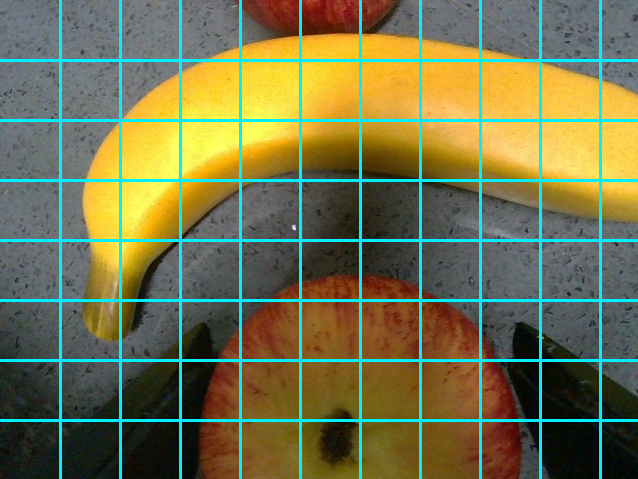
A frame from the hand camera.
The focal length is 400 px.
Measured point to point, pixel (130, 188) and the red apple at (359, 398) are 94 mm apart.
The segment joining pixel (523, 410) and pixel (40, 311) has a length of 164 mm.
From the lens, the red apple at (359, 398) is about 69 mm away.
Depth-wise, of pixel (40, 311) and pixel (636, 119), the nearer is pixel (636, 119).
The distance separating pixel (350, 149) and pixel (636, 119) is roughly 73 mm.
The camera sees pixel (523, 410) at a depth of 91 mm.
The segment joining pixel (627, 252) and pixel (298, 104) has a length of 114 mm.
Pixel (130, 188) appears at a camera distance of 121 mm.
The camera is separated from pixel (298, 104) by 115 mm.
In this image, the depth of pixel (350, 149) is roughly 116 mm.
